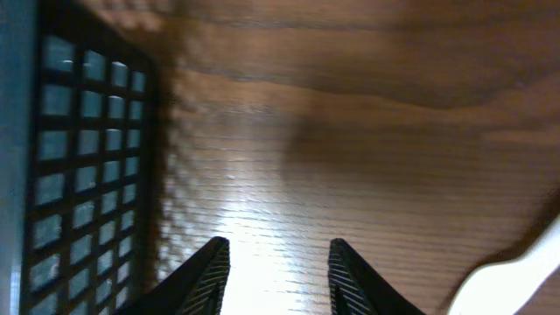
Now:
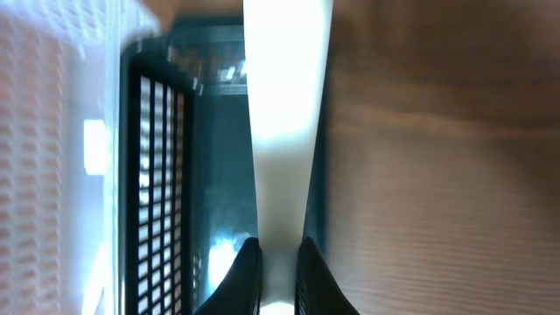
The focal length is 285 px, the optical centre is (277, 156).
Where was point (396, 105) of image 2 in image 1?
[233, 68]
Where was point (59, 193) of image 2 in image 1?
out of view
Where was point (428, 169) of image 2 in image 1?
[285, 175]
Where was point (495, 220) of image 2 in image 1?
[389, 256]
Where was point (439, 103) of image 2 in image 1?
[303, 65]
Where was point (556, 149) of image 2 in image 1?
[487, 141]
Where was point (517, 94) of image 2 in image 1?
[429, 47]
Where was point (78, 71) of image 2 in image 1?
out of view
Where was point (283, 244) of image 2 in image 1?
moved
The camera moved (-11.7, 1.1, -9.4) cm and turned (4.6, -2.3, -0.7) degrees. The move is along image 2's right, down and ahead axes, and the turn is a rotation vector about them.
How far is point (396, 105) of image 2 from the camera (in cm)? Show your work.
Same point in image 1: (233, 68)
Lens distortion: small
With the camera's turn undone = (233, 68) rotated by (-4.6, 2.3, 0.7) degrees = (246, 92)
Shift in x = 246 - 396 = -150 px
Pixels from centre = 246 - 277 = -31 px
Depth = (focal length · move right - pixels from centre · move ahead) / shift = (285 · (-11.7) - (-31) · (-9.4)) / (-150) = (-3334.5 - 291.4) / (-150) = -3625.9 / (-150) = 24.2 cm
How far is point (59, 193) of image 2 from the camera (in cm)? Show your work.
Same point in image 1: out of view, so can't triangulate
Depth by eye ≈ 26.8 cm
